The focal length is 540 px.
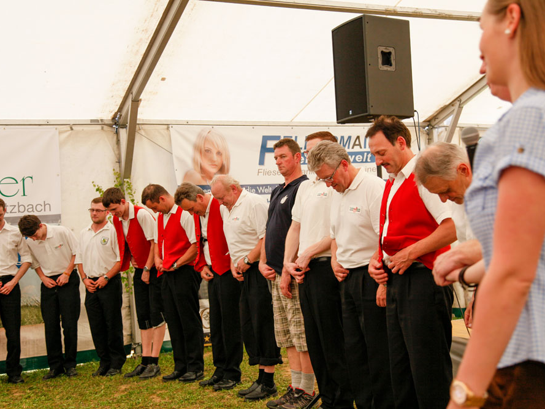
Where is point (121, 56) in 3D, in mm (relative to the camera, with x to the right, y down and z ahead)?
(-1484, -1461, 5351)

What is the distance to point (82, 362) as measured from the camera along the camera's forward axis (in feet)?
20.7

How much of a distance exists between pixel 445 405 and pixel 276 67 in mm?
4318

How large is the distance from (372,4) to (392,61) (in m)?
1.42

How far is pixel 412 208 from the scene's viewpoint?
2.62 meters

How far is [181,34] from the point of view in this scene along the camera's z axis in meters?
5.22

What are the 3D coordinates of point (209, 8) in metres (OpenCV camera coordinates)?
(-0.57, -1.79, 4.95)

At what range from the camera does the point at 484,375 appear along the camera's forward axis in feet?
2.74

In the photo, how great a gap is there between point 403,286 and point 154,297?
3.51m

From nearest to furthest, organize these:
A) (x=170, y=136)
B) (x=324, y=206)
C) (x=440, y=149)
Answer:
(x=440, y=149), (x=324, y=206), (x=170, y=136)

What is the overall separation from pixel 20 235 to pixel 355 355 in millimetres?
4290

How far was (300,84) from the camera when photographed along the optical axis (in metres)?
6.28

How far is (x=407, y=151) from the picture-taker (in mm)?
2857

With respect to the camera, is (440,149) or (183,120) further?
(183,120)

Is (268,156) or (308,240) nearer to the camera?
(308,240)

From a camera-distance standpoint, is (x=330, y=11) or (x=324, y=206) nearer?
(x=324, y=206)

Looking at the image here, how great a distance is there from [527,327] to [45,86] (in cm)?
572

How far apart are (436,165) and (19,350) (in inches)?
204

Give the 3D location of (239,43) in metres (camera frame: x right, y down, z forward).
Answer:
(-0.34, -1.64, 5.51)

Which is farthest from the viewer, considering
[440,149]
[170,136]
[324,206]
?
[170,136]

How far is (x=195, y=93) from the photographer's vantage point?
242 inches

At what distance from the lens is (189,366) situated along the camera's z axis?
5193mm

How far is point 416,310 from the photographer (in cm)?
249
